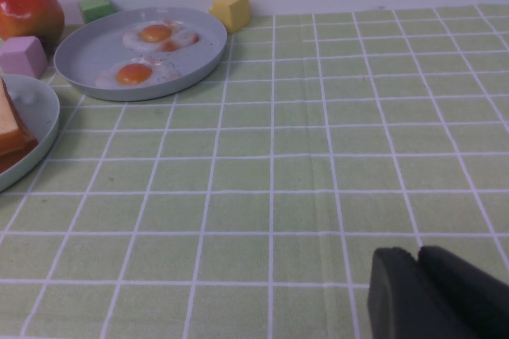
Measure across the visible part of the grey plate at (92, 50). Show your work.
True span ≈ 18.6 cm
Edge pixels: (54, 65), (226, 43)
Span in pixels = √((226 − 54)² + (65 − 43)²) = 173 px
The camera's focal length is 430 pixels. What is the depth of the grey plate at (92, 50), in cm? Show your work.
Depth = focal length × true span / span in pixels = 430 × 18.6 / 173 = 46.2 cm
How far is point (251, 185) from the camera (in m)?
0.332
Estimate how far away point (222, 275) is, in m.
0.275
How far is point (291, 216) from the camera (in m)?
0.306
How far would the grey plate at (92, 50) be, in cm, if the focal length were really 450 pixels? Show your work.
Depth = focal length × true span / span in pixels = 450 × 18.6 / 173 = 48.4 cm
